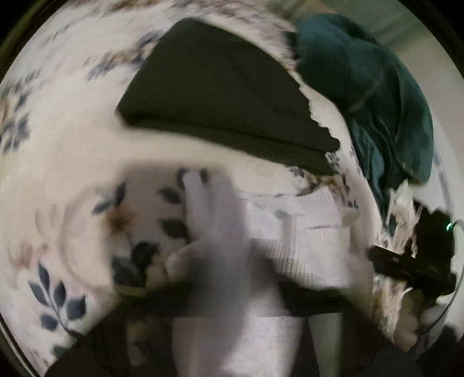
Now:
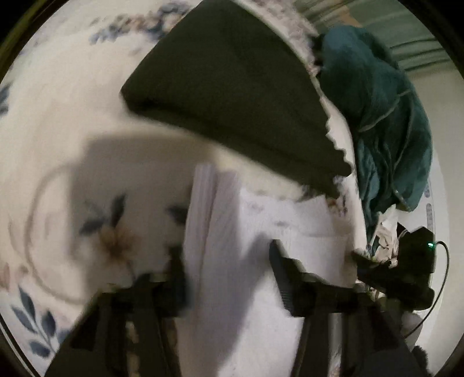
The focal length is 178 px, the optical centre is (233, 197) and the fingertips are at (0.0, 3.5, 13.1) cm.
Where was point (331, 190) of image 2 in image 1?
[324, 169]
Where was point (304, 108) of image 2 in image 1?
[284, 97]
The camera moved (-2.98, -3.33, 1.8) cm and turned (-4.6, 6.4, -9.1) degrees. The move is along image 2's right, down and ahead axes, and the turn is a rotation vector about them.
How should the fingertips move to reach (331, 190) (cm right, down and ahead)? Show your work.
Same point in image 1: (324, 169)
Lens distortion: too large to triangulate
Depth ≈ 23.8 cm
Right of the camera ≈ 14.7 cm
Down from the camera ≈ -1.0 cm
Offset = (right, down, depth) - fingertips = (14.7, -1.0, 23.8) - (0.0, 3.5, 13.1) = (14.7, -4.5, 10.7) cm
Between the fingers? no
